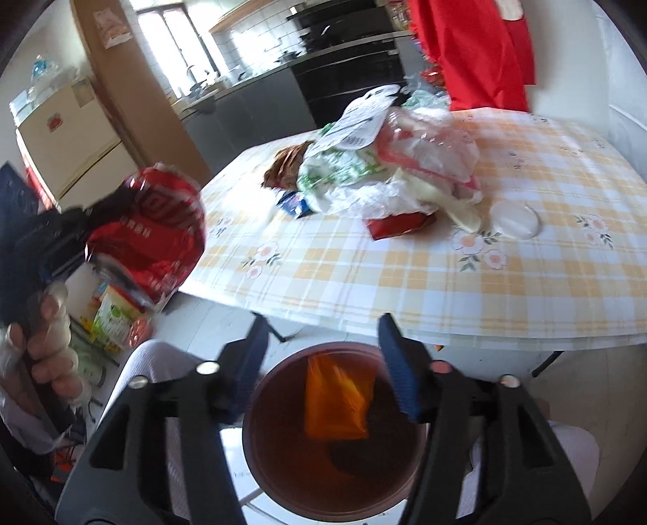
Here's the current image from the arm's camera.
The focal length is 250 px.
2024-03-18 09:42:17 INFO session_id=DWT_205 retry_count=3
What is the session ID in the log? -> The session ID is DWT_205.
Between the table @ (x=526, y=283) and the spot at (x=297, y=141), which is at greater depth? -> The spot at (x=297, y=141) is more distant.
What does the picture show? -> A gripper holds a shiny red packet beside a checked-cloth table piled with plastic bags and wrappers, with a brown bin below and a kitchen behind.
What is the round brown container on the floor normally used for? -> Holding rubbish
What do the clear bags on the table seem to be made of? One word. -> Plastic
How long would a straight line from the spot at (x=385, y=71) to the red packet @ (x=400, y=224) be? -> ~192.6 centimeters
